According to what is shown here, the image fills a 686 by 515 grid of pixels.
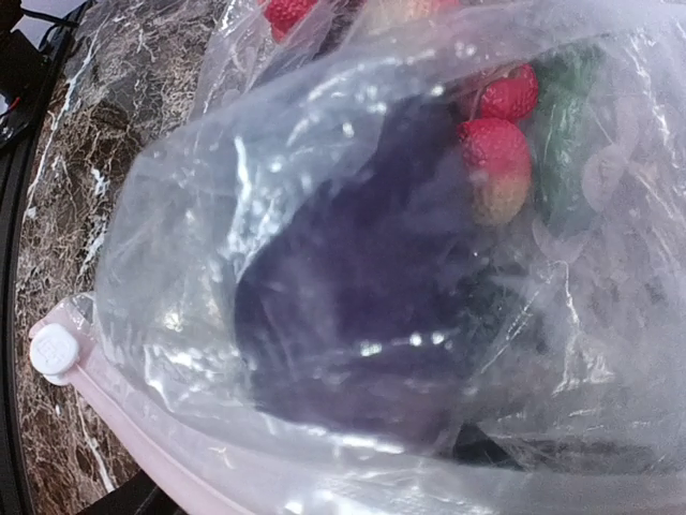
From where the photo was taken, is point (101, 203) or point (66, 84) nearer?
point (101, 203)

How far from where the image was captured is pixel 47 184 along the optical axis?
0.205 meters

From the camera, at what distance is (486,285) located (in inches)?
4.88

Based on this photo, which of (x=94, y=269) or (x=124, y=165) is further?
(x=124, y=165)

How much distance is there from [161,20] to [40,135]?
149 millimetres

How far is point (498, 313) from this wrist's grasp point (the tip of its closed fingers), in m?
0.073

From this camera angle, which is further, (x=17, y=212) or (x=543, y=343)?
(x=17, y=212)

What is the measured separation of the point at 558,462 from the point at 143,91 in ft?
1.006

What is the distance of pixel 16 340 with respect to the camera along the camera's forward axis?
0.161 m

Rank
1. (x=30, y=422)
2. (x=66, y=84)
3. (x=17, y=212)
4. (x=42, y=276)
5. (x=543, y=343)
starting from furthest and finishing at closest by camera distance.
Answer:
(x=66, y=84)
(x=17, y=212)
(x=42, y=276)
(x=30, y=422)
(x=543, y=343)

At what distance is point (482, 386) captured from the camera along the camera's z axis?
0.114 meters

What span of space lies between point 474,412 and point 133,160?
0.213 m

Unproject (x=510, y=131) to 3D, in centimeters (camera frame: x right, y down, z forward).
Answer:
(6.5, -4.6, 11.8)

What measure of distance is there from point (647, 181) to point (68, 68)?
479 mm

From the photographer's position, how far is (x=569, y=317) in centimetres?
11.6

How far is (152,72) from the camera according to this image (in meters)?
0.223

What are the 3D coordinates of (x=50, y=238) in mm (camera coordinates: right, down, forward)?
(-177, -12, 183)

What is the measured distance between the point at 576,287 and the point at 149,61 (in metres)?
0.306

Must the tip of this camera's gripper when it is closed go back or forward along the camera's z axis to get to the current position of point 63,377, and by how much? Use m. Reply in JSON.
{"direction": "back", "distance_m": 0.018}

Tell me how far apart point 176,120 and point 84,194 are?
74mm

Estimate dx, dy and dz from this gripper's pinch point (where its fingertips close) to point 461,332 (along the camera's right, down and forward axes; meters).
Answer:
(0.044, -0.026, 0.027)

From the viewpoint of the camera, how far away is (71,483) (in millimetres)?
125

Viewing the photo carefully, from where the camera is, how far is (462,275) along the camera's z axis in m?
0.123

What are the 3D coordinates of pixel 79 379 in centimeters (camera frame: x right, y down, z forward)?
(-6.6, 3.1, 7.7)

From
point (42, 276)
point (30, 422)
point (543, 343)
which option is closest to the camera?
point (543, 343)

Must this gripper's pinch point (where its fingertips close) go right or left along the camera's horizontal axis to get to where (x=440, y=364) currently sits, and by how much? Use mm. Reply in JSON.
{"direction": "right", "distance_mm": 36}

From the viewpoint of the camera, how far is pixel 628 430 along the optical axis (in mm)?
95
